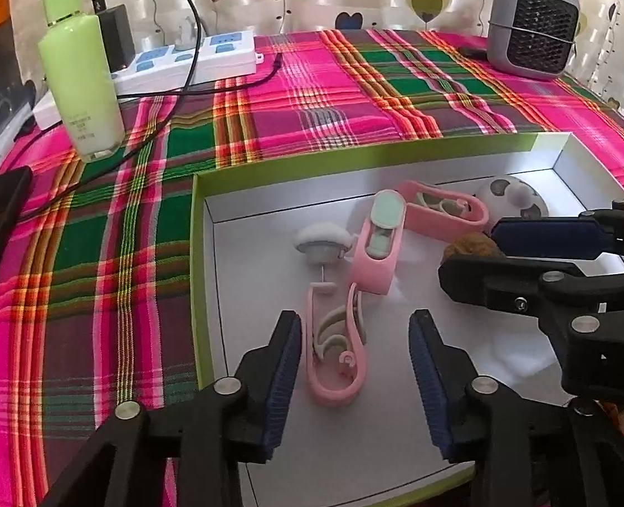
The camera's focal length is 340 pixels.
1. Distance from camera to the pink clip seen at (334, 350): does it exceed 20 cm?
no
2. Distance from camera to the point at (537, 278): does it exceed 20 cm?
no
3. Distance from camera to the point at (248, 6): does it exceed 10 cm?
yes
